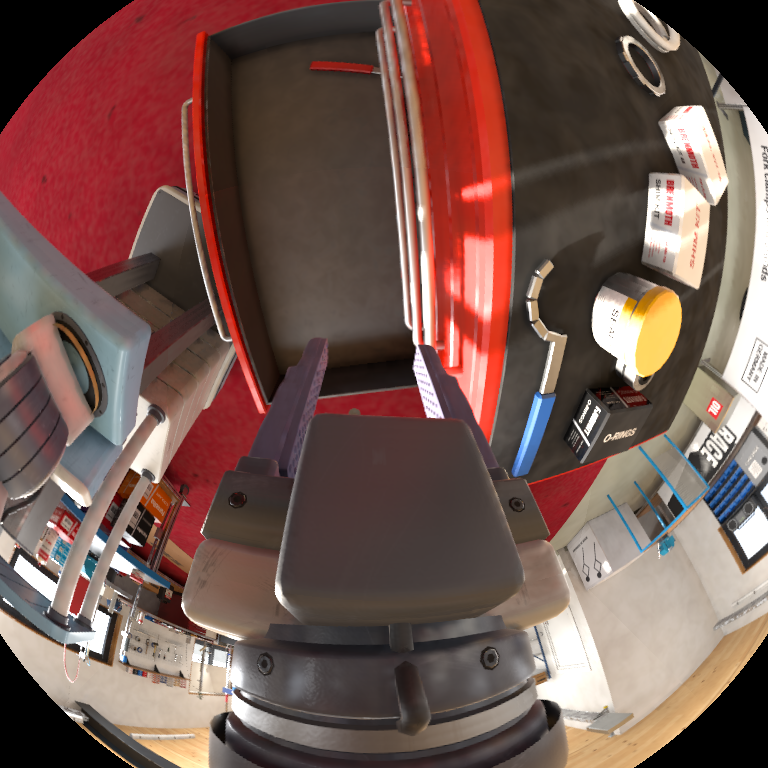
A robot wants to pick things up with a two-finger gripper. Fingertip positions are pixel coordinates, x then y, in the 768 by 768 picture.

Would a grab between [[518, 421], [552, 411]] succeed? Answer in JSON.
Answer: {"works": true}

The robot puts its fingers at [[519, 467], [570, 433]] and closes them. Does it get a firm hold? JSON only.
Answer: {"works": false, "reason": "finger_hits_object"}

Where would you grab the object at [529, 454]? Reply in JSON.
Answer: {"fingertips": [[524, 392], [560, 382]]}

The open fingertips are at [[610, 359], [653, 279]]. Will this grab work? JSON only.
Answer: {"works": true}

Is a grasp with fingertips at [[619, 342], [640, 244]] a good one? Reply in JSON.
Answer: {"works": false, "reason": "finger_hits_object"}

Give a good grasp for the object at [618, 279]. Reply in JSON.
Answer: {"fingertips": [[618, 364], [651, 277]]}

